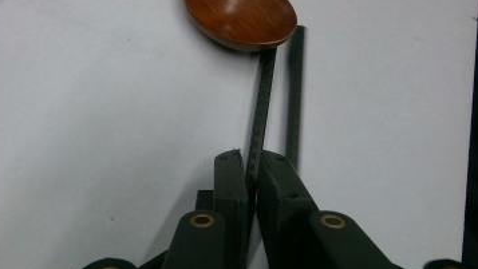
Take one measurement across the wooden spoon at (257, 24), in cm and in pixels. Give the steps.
True size ≈ 4.6 cm
Endpoints: (196, 24), (296, 24)
Size in pixels = 296 − 196 = 100 px
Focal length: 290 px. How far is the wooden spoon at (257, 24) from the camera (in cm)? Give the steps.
Distance from the camera = focal length × true size ÷ size in pixels = 290 × 4.6 ÷ 100 = 13.3 cm
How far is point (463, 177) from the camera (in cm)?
12.8
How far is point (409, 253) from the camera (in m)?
0.113
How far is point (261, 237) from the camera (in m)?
0.088
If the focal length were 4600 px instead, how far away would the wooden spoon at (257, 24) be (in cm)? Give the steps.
Distance from the camera = focal length × true size ÷ size in pixels = 4600 × 4.6 ÷ 100 = 211.6 cm
